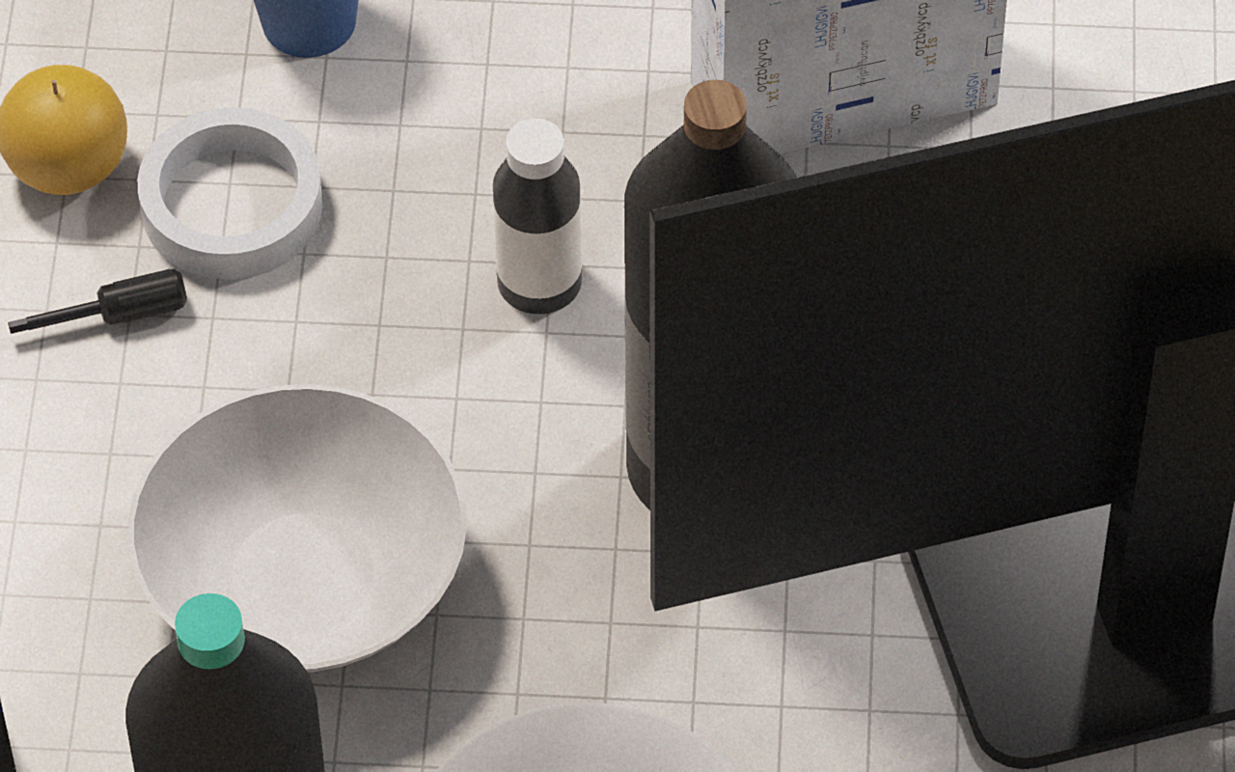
Operator: At what distance from the camera does the screwdriver at (119, 302) appear?
Robot: About 2.64 metres.
Operator: From this vantage point, how far off is the bowl at (302, 519)?
Robot: About 2.58 metres.
Operator: Determine whether the bottle at (537, 220) is located at a distance greater than 4 metres from the camera.
Robot: Nope.
Operator: Seen from the camera, which is farther off, the point at (499, 50) or the point at (979, 349)?
Robot: The point at (499, 50).
Operator: For the point at (1178, 85) and the point at (1210, 296), which is farther from the camera?
Robot: The point at (1178, 85).
Operator: what's the real distance the bowl at (302, 519) to the screwdriver at (119, 302)
Robot: About 0.16 metres.
Operator: how far is it the bottle at (537, 220) to the point at (1144, 572)
Robot: About 0.37 metres.
Operator: Work out how far the point at (1144, 572) is from the camera's viewpoint.
Robot: About 2.47 metres.
